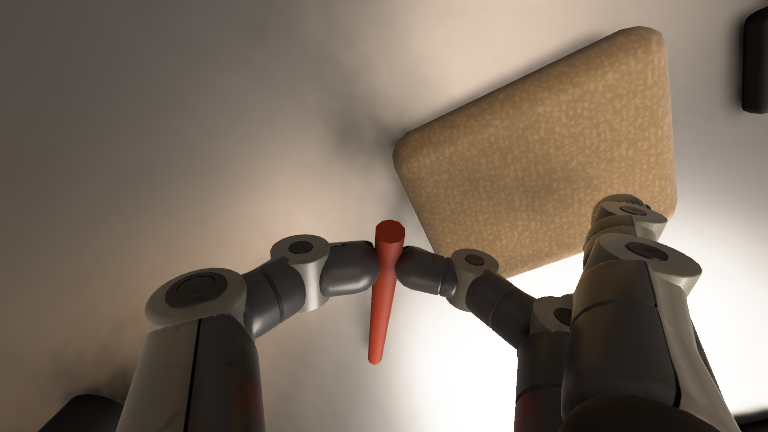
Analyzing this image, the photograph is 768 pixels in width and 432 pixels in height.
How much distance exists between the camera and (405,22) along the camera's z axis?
170mm

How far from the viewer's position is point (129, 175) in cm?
21.4

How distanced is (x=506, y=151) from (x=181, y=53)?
0.21 metres

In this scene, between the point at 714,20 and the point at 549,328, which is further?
the point at 714,20

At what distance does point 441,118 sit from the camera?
172 mm

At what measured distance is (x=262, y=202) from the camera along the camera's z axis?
221 mm

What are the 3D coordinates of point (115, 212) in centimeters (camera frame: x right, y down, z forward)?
(-21.4, -0.3, 22.7)

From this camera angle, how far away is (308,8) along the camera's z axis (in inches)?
6.64

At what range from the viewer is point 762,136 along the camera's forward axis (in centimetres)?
19.2

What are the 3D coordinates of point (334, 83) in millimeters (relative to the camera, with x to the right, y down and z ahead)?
(-32, -86, 185)

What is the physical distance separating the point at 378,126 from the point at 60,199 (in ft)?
0.84

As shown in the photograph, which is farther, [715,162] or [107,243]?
[107,243]

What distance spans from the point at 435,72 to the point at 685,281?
0.523 feet

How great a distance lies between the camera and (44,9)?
6.76 inches

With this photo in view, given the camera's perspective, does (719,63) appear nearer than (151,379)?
No

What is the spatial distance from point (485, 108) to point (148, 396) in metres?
0.18

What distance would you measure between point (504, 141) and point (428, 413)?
12.27 inches

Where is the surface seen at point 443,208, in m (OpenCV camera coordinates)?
(0.038, -0.005, 0.182)

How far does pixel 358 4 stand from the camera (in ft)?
0.55

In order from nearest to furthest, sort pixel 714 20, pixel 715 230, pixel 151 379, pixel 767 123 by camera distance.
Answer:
pixel 151 379, pixel 714 20, pixel 767 123, pixel 715 230

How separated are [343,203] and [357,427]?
286 mm

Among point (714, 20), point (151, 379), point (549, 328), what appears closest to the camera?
point (151, 379)

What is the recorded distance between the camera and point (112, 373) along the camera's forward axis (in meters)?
0.31
